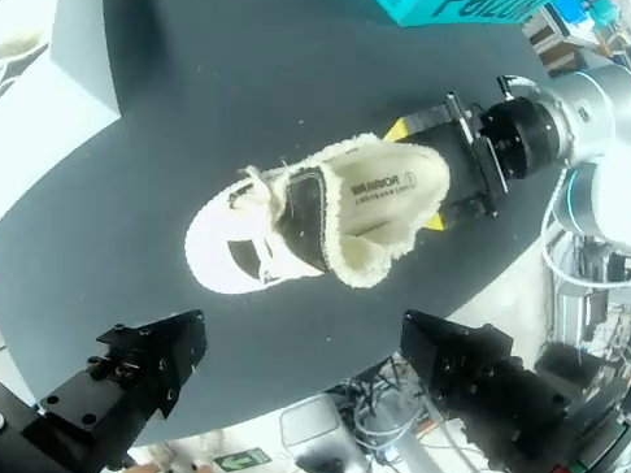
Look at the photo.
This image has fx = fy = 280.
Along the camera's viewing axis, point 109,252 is 23.2 cm out.
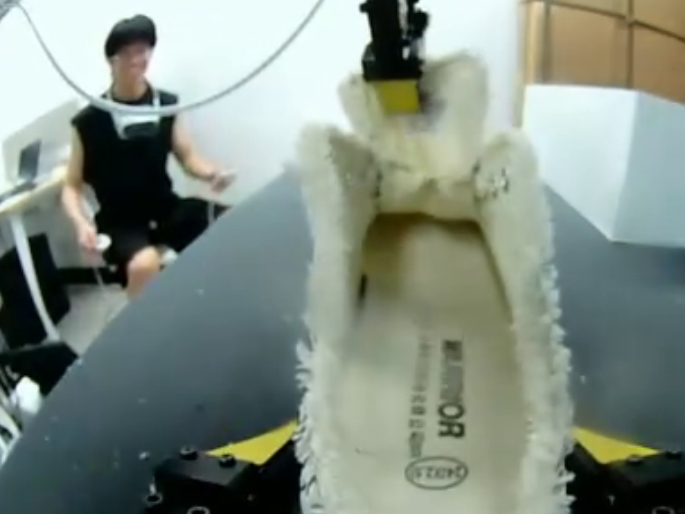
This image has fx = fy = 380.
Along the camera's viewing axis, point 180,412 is 15.2 cm out.
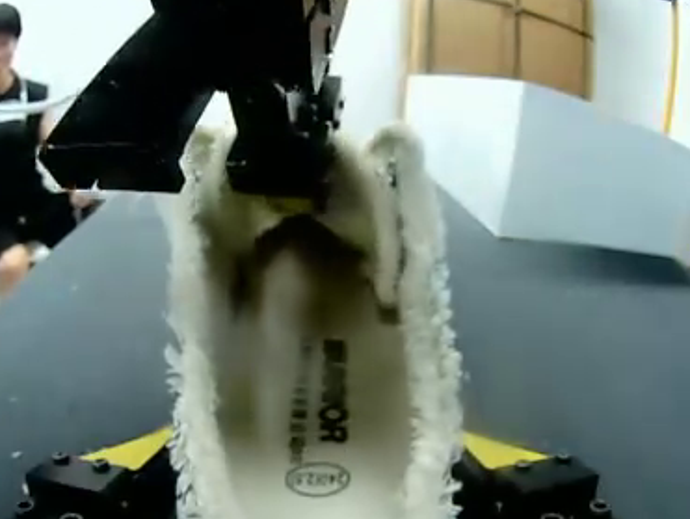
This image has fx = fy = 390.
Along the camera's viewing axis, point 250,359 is 11.2 cm out.
